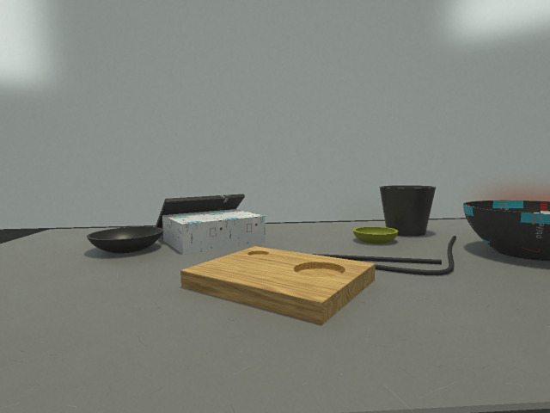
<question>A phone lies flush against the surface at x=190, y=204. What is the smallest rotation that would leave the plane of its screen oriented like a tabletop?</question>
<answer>36°</answer>
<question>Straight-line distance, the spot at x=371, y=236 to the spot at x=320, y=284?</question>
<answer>24 cm</answer>
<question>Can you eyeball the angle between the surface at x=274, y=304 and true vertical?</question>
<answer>0°</answer>
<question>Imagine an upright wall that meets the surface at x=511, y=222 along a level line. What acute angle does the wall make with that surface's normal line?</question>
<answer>74°</answer>
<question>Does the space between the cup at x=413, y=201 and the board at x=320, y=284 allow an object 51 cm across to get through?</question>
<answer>nope</answer>
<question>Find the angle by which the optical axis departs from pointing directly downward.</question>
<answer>84°</answer>
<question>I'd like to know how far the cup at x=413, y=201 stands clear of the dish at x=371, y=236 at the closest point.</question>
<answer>3 cm</answer>
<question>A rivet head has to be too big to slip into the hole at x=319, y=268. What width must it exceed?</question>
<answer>5 cm</answer>
